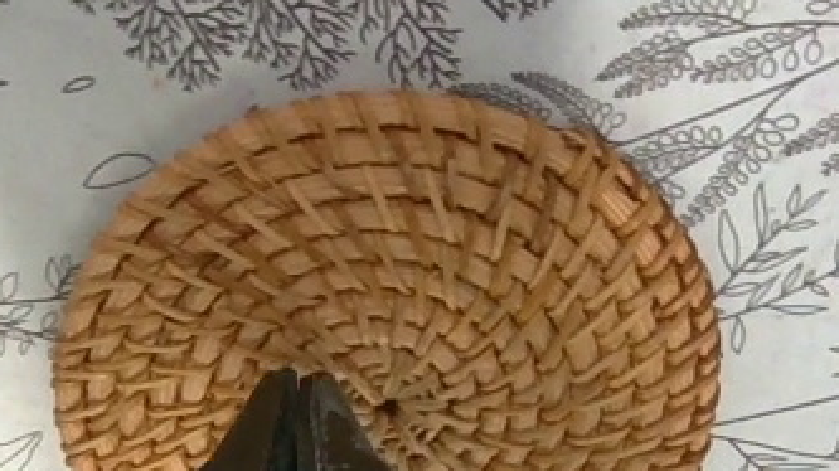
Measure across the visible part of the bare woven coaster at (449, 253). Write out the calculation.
True size ≈ 9.9 cm
Edges: (71, 298), (717, 343)
Apparent size = √((717 - 71)² + (343 - 298)²) = 648 px
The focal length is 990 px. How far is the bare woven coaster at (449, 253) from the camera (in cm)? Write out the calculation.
Distance from the camera = focal length · true size / apparent size = 990 · 9.9 / 648 = 15.1 cm
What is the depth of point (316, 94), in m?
0.14
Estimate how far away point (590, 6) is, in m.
0.14
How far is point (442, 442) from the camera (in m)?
0.15
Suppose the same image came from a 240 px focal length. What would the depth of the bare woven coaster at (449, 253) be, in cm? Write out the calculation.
Distance from the camera = focal length · true size / apparent size = 240 · 9.9 / 648 = 3.7 cm
